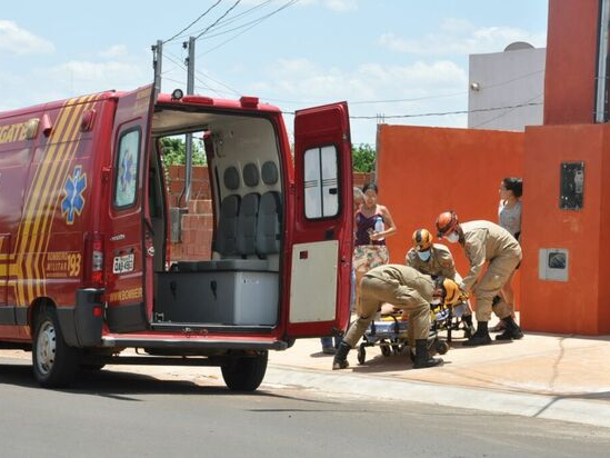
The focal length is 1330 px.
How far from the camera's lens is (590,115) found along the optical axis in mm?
15137

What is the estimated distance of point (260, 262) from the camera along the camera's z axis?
495 inches

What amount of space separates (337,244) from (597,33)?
512 cm

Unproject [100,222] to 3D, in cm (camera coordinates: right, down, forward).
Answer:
(-177, -5, 1144)

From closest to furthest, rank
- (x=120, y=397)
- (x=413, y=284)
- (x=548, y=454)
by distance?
(x=548, y=454)
(x=120, y=397)
(x=413, y=284)

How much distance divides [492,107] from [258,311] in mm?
35955

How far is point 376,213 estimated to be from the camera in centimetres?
1549

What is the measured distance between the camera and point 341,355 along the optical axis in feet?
44.4

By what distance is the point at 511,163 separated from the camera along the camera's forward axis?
59.5 feet

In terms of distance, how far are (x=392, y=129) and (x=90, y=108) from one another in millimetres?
6930

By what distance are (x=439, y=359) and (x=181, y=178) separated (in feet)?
34.9

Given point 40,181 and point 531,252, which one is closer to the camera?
point 40,181

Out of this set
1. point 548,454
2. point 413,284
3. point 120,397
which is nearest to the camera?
point 548,454

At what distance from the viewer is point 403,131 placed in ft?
59.0

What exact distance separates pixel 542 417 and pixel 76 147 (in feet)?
15.4

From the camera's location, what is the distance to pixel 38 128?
40.9ft

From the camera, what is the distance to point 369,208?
15.5 m

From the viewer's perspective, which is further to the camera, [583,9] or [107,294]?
[583,9]

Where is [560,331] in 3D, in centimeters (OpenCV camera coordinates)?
(289, 116, 1500)

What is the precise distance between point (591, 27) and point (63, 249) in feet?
22.6

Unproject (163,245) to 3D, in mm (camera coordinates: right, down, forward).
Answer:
(-1432, 163, 13444)

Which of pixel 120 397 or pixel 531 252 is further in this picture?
pixel 531 252

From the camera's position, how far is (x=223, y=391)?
41.3 ft
